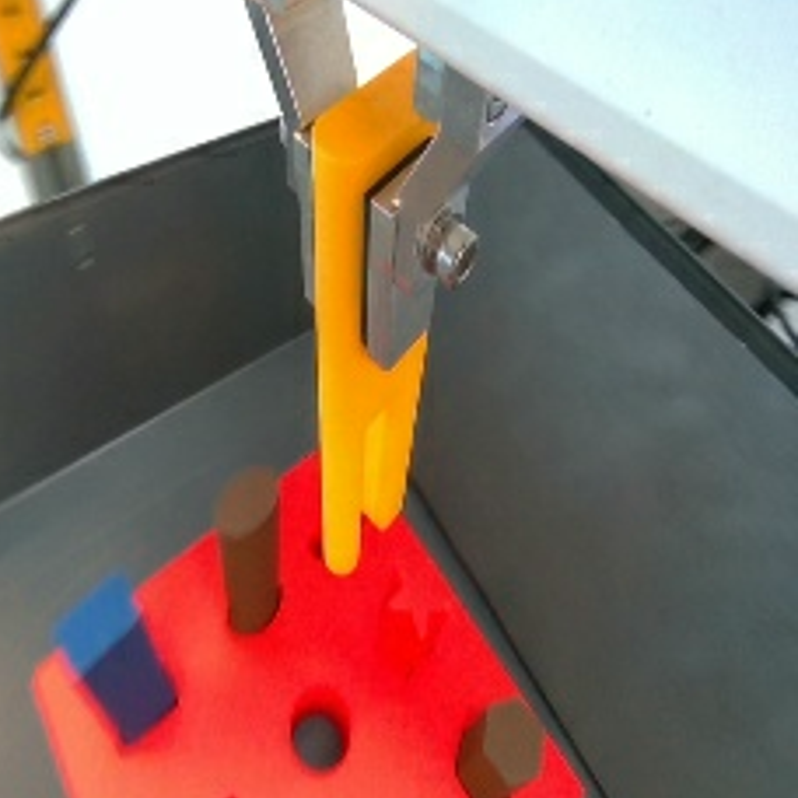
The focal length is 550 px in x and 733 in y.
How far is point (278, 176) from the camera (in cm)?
42.8
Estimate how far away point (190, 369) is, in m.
0.46
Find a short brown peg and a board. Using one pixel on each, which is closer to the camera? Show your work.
Short brown peg: at (502, 754), depth: about 26.7 cm
Board: at (428, 680), depth: about 33.0 cm
Comparison: 26.7 < 33.0
Closer: short brown peg
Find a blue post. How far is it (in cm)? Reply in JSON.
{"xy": [120, 659], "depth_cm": 23.8}
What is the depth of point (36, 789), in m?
0.33
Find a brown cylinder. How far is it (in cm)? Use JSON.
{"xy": [246, 551], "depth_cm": 26.4}
